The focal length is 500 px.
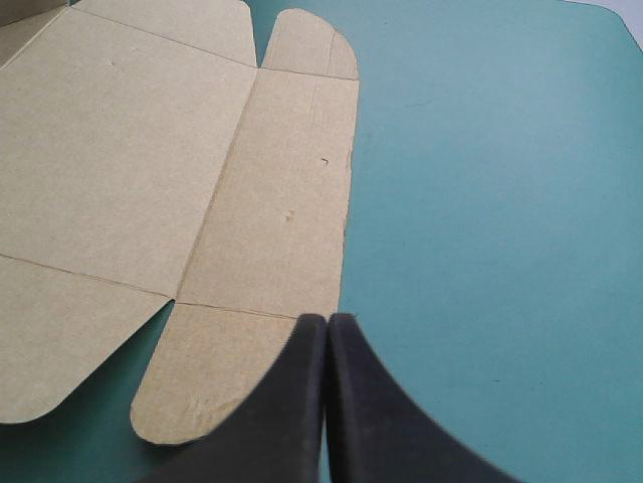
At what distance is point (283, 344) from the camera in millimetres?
286

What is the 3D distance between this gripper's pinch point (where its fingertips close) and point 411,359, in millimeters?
183

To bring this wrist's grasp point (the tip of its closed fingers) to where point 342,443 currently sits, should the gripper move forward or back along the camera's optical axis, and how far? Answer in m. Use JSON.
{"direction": "back", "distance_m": 0.045}

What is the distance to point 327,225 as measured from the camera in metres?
0.353

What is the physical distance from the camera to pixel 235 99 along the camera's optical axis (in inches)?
17.42

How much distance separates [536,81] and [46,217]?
0.468 m

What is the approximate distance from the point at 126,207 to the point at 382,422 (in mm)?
302

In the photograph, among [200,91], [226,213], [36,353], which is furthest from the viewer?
[200,91]

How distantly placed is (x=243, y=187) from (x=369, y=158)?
10.9 cm

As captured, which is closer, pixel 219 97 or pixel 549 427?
pixel 549 427

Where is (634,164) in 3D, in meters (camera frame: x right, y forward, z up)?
(0.274, 0.438, 0.047)

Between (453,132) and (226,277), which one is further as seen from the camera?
(453,132)

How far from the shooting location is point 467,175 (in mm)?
408

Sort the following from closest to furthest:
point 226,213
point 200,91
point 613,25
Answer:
point 226,213 → point 200,91 → point 613,25

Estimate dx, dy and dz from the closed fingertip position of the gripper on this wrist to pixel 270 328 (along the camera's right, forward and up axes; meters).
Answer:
(-0.031, 0.171, -0.033)

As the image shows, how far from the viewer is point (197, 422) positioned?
0.252m

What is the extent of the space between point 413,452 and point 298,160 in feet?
1.120

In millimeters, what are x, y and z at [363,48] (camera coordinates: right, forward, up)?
(46, 532, 181)

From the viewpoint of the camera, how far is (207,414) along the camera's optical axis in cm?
25.6

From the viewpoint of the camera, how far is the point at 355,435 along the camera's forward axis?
0.233 feet

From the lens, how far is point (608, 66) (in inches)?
21.84

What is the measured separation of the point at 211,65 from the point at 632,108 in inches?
16.39

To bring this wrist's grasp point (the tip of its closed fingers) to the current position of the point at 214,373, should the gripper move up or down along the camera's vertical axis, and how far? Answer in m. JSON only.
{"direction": "down", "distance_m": 0.052}

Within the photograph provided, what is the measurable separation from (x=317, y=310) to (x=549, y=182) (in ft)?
0.767

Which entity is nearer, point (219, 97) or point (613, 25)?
point (219, 97)

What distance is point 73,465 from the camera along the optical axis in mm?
238

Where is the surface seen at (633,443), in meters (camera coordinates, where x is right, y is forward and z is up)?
(0.169, 0.269, -0.121)
